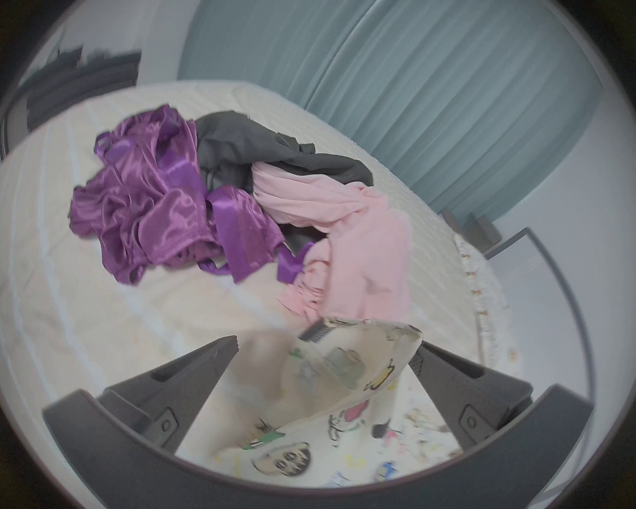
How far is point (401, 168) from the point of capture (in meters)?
1.066

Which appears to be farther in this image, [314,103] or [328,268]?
[314,103]

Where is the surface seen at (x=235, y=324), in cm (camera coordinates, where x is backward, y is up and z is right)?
(-14.5, -6.6, -7.6)

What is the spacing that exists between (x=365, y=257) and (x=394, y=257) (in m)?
0.033

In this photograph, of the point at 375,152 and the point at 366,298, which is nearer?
the point at 366,298

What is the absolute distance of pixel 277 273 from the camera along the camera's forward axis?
0.624ft

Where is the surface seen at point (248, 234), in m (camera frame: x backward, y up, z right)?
(-0.168, 0.021, -0.070)

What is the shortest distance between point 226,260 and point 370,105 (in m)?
1.270

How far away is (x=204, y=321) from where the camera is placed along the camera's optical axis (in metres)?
0.132

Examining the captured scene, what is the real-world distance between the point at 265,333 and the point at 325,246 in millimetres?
102

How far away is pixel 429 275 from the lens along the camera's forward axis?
401 mm

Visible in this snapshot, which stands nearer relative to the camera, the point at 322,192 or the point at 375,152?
the point at 322,192

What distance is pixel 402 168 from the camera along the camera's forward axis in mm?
1060

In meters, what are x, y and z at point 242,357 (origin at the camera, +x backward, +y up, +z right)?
(-0.132, -0.092, -0.066)

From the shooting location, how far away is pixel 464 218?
3.754 feet

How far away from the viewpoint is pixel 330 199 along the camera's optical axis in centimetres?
16.1

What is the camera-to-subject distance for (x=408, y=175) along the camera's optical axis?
3.550ft

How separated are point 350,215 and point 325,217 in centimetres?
2.5

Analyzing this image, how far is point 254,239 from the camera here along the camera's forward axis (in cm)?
17.3

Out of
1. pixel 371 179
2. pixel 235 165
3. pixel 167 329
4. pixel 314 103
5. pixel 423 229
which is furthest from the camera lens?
pixel 314 103

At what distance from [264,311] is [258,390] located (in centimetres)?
7.6

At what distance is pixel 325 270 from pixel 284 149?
12.0 cm

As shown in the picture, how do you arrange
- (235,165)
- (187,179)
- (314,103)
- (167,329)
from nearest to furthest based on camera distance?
(167,329), (187,179), (235,165), (314,103)
